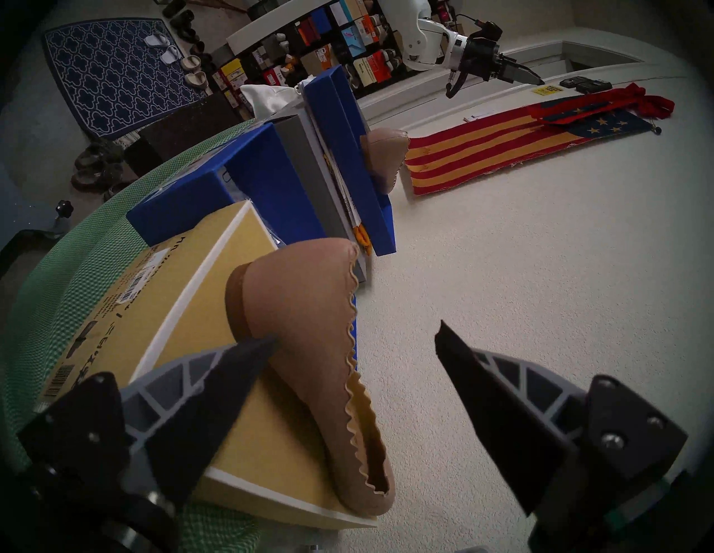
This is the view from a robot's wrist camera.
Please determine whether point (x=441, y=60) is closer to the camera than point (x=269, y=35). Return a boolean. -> True
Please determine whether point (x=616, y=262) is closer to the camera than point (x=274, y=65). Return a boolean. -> True
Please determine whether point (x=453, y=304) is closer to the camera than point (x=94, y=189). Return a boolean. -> True
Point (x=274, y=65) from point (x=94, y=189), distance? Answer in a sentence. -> I get 149.9 cm.
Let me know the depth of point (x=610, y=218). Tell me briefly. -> About 42.5 cm from the camera.
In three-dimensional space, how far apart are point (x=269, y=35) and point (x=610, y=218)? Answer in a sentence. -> My estimate is 218.4 cm.
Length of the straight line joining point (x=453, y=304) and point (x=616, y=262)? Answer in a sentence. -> That's roughly 27.8 cm.
